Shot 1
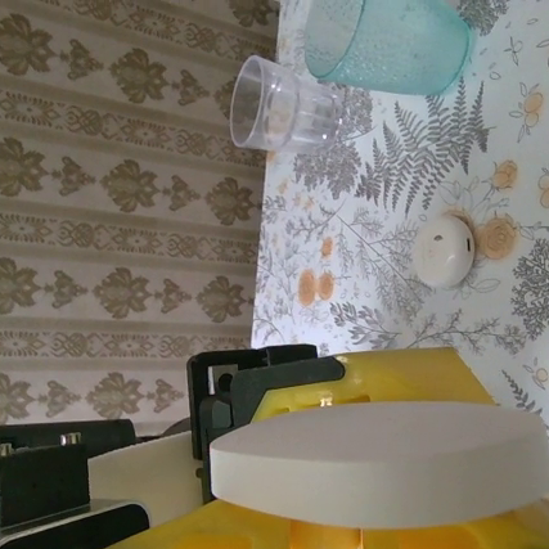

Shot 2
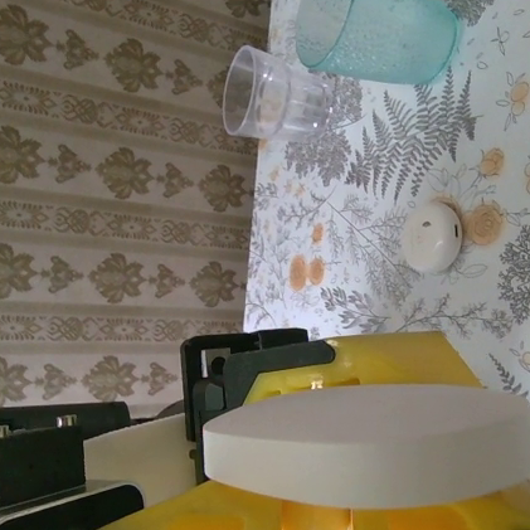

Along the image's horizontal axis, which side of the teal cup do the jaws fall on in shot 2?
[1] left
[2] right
[1] left
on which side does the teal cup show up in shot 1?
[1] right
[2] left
[1] right
